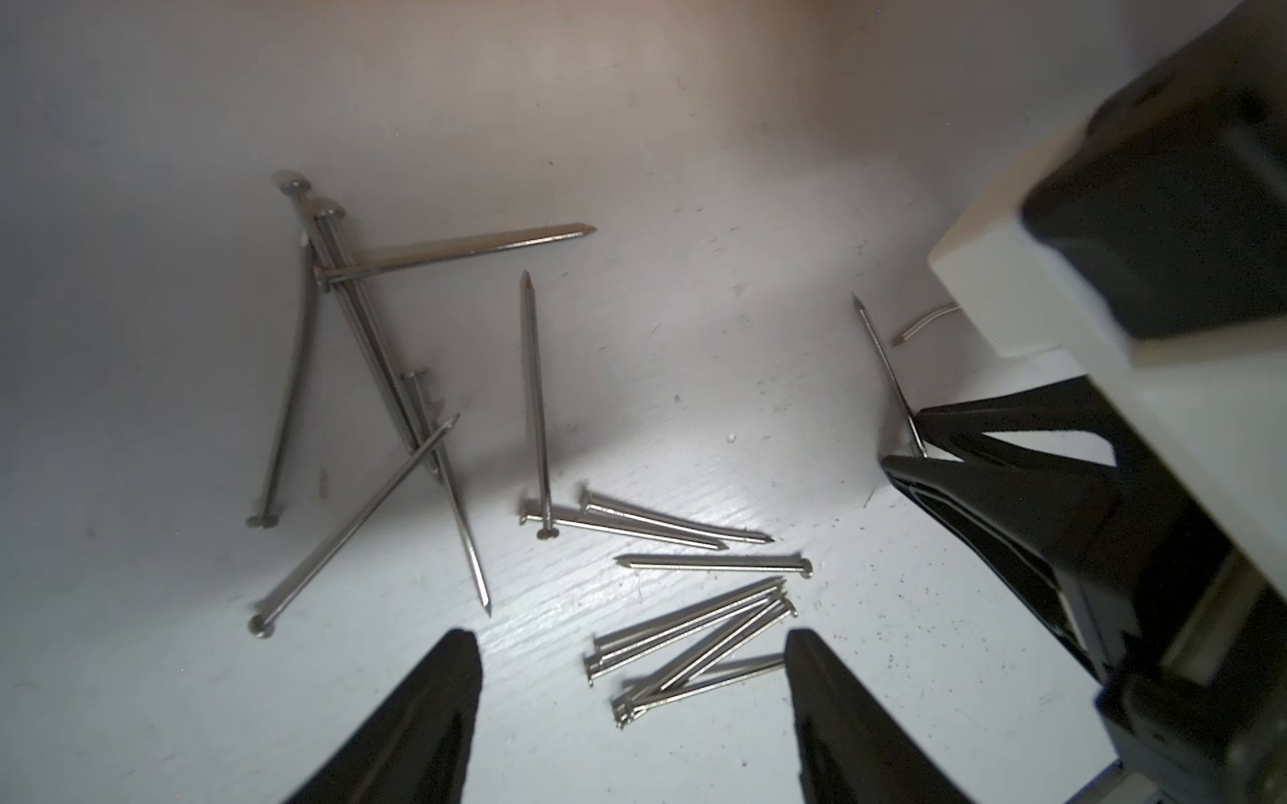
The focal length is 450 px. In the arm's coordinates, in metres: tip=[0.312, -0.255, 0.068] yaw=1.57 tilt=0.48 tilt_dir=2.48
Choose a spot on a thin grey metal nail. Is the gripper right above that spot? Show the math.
Thin grey metal nail: at (596, 504)
Where the gripper would land: (587, 544)
Gap right in the picture ≈ 0.003 m
Gap up in the picture ≈ 0.013 m
Picture right, in the arm's axes = (cos(yaw), sin(yaw)) = (cos(1.57), sin(1.57)) = (0.001, 1.000)
Picture up, in the arm's axes = (-sin(yaw), cos(yaw)) = (-1.000, 0.001)
Move = gap right × picture right + gap up × picture up = 0.003 × (0.001, 1.000) + 0.013 × (-1.000, 0.001) = (-0.013, 0.003) m
Target = tip + move = (0.312, -0.255) + (-0.013, 0.003) = (0.299, -0.252) m
Distance to move = √((-0.013)² + 0.003²) = 0.013 m
Lined up (within 0.02 m)? 0.013 < 0.02, so yes
